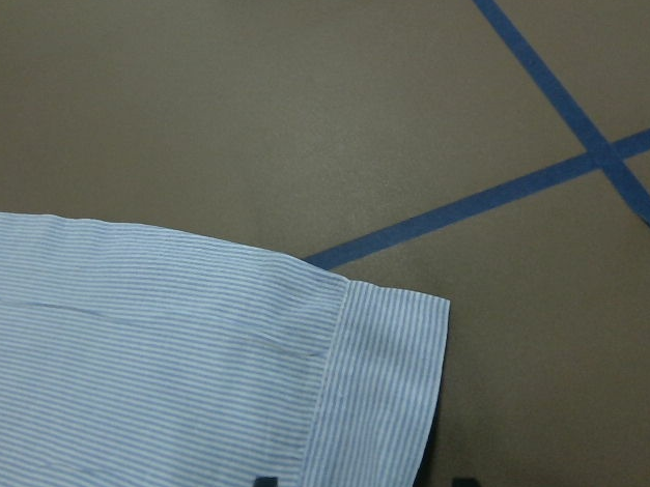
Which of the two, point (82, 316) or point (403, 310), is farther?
point (82, 316)

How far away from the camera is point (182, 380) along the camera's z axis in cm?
20.8

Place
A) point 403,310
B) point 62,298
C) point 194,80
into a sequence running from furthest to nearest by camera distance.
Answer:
1. point 194,80
2. point 62,298
3. point 403,310

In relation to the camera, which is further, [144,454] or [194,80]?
[194,80]

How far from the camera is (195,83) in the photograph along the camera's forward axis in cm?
29.9

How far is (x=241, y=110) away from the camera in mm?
278

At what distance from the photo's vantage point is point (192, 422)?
7.85 inches

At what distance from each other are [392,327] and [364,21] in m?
0.193

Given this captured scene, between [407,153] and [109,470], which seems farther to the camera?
[407,153]

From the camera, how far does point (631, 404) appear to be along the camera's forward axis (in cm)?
16.5

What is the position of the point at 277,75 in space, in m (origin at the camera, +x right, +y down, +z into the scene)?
(-0.028, -0.100, 0.285)

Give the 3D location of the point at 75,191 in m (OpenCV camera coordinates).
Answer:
(-0.146, -0.031, 0.280)

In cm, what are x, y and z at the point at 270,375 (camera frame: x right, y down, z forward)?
(-2.3, 5.5, 19.9)

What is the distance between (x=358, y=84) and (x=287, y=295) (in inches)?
5.04

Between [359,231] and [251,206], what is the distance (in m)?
0.059

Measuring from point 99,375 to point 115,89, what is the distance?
7.54 inches

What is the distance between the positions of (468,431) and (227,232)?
0.141 metres

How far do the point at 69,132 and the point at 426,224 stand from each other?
0.776 feet

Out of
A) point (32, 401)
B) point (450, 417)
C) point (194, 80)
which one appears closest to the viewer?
point (450, 417)

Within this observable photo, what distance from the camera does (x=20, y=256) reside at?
26.6cm

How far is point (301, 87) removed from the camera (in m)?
0.275

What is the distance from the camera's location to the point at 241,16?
320 mm

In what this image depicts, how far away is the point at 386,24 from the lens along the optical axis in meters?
0.282
